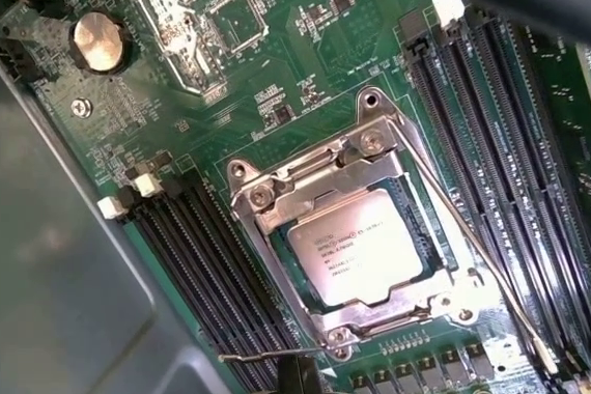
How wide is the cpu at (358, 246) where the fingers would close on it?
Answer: Around 4.3 centimetres
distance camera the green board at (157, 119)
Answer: Around 16.4 centimetres
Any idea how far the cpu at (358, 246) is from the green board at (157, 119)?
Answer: Around 9.4 centimetres
